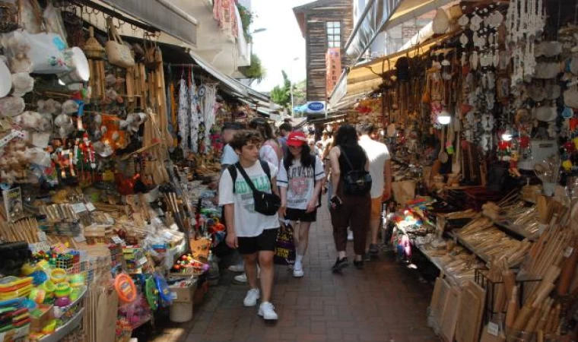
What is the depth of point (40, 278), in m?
2.836
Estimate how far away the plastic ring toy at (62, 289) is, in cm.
289.7
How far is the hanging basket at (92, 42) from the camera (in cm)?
413.3
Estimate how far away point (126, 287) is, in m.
3.615
